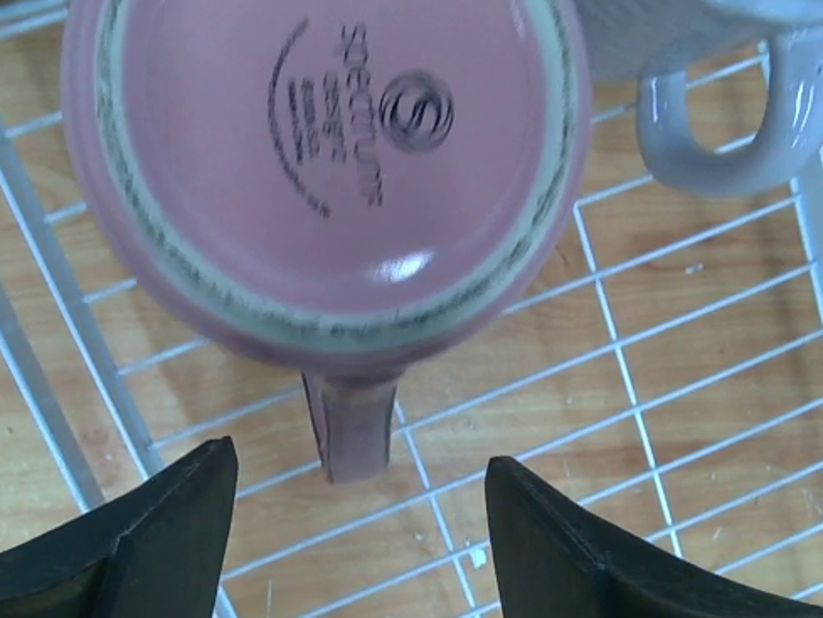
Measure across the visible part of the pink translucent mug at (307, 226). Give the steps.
Physical size ≈ 7.4 cm
Edge pixels: (100, 226), (562, 226)
Apparent size = 562 - 100 = 462 px
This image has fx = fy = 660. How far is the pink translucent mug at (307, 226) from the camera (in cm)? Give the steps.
Distance = focal length * physical size / apparent size = 660 * 7.4 / 462 = 10.6 cm
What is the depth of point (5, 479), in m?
0.26
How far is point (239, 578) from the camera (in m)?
0.28
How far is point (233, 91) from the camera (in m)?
0.10
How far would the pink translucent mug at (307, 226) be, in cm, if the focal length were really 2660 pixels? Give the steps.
Distance = focal length * physical size / apparent size = 2660 * 7.4 / 462 = 42.6 cm
